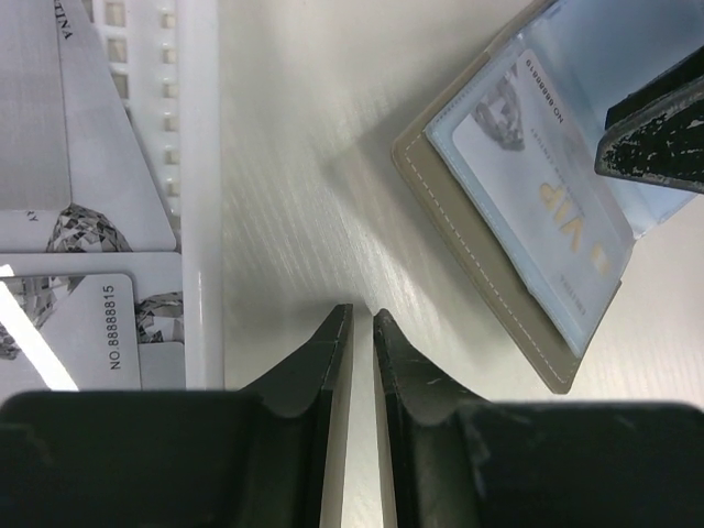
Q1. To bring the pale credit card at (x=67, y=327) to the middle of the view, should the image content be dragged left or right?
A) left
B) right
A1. B) right

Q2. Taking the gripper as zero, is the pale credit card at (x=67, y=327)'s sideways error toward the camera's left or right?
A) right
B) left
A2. B) left

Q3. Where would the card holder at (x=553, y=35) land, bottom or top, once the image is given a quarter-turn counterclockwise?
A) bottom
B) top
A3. B) top

